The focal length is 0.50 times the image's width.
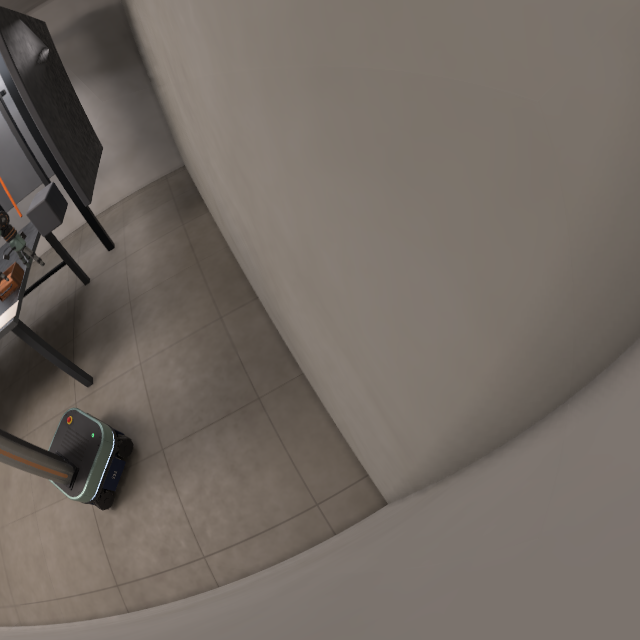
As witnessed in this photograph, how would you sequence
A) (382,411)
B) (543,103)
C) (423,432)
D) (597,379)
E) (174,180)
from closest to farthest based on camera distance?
(543,103) < (597,379) < (423,432) < (382,411) < (174,180)

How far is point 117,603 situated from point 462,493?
6.451 ft

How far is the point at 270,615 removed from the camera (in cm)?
7.0

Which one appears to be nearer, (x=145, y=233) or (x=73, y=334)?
(x=73, y=334)

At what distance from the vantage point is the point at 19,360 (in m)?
1.993

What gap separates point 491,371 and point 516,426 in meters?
0.037

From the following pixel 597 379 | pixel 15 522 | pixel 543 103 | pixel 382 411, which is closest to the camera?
pixel 543 103

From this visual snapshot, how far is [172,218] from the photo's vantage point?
265.4 cm

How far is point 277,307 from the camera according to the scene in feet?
3.584

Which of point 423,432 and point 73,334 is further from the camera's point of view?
point 73,334

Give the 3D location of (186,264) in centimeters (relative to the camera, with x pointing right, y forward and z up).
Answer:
(-99.2, 223.7, 41.2)

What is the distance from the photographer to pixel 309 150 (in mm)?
220

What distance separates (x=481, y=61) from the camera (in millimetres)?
68

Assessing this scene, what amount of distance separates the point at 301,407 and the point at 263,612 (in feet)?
4.822

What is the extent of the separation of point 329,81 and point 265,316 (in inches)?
68.58

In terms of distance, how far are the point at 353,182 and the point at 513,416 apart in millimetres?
168

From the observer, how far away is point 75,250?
275.4 centimetres

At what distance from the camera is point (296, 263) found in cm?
46.3

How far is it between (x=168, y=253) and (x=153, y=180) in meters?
1.606

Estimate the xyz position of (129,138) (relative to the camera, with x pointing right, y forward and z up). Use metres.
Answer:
(-2.084, 2.712, 1.985)

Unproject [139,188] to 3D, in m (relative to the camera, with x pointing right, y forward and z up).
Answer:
(-2.138, 3.193, 1.558)

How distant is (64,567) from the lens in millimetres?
1049

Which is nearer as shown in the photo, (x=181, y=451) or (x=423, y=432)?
(x=423, y=432)
